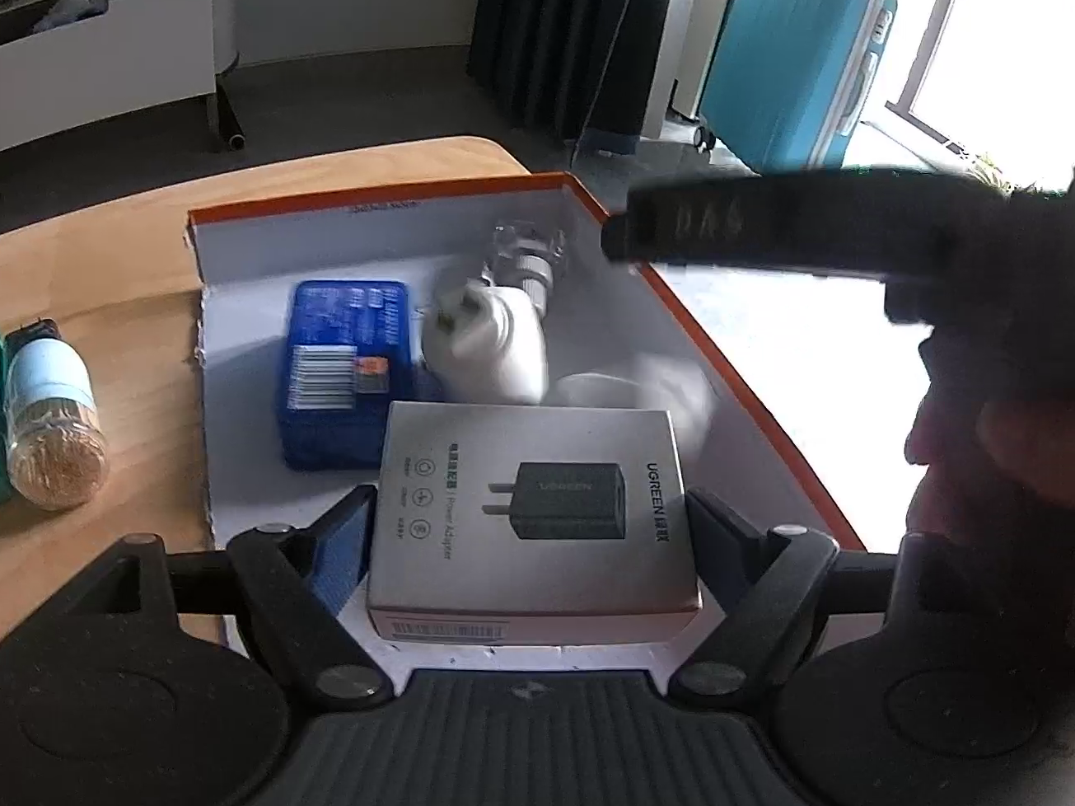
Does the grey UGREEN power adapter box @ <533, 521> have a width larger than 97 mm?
no
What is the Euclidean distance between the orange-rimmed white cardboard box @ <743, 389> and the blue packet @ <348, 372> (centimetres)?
17 cm
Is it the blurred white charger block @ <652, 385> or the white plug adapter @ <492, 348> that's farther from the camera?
the blurred white charger block
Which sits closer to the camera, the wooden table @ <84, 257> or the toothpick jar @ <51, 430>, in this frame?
the toothpick jar
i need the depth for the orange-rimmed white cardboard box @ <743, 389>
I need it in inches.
10 in
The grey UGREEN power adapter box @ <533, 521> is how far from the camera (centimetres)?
14 cm
